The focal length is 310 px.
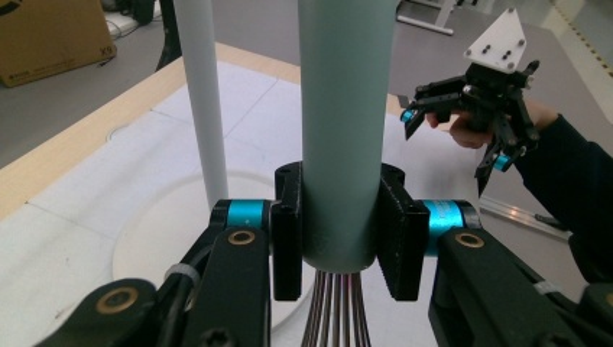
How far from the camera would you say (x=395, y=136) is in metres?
0.527

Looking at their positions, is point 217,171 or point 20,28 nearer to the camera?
point 217,171

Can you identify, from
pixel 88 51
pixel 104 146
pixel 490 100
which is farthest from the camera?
pixel 88 51

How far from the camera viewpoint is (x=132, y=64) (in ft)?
5.573

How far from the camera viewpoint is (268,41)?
7.235 feet

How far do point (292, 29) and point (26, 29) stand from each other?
1.615m

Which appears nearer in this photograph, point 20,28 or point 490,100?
point 490,100

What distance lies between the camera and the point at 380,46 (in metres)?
0.073

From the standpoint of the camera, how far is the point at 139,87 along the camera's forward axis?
1.767ft

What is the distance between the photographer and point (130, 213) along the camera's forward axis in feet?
1.152

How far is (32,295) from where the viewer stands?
27.8cm

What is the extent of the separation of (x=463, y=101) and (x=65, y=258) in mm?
465

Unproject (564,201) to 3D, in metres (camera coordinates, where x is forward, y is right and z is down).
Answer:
(0.438, 0.362, 0.039)

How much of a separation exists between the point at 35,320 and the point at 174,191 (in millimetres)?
164

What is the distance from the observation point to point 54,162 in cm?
39.7

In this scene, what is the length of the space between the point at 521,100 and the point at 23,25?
1.831m

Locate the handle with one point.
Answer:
(340, 130)

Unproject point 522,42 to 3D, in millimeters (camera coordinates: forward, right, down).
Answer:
(320, 222, -135)
